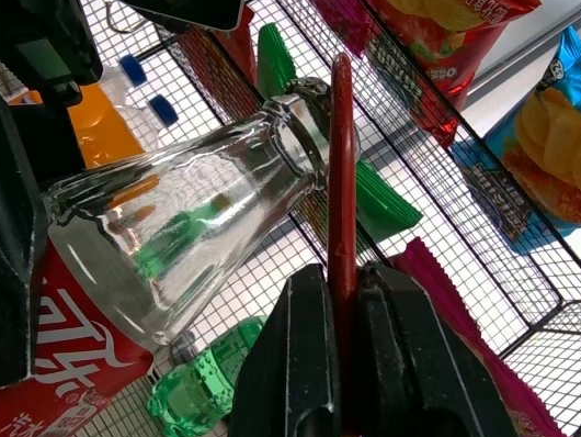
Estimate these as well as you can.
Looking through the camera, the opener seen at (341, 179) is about 3 in away.
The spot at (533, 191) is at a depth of 14 in.
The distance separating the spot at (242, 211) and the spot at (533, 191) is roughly 13 in.
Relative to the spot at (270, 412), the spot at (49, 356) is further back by 1 in.
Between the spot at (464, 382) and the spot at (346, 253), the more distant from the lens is the spot at (346, 253).
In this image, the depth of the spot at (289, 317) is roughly 3 in.
